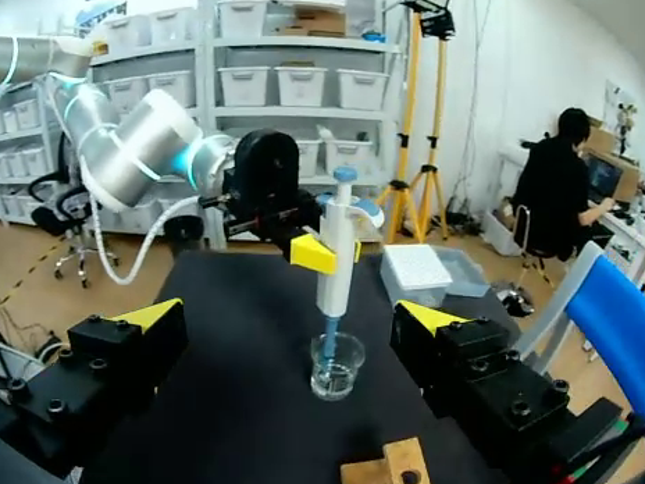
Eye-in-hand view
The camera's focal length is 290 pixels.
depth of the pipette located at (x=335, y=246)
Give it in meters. 0.24 metres.
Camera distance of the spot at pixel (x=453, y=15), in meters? 1.66 metres.
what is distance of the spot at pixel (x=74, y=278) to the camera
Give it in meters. 1.43 metres.
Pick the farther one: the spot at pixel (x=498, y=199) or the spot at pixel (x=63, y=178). The spot at pixel (x=498, y=199).
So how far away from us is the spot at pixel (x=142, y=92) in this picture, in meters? 1.37 metres.
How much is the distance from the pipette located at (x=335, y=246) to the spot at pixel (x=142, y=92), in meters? 1.81 metres.
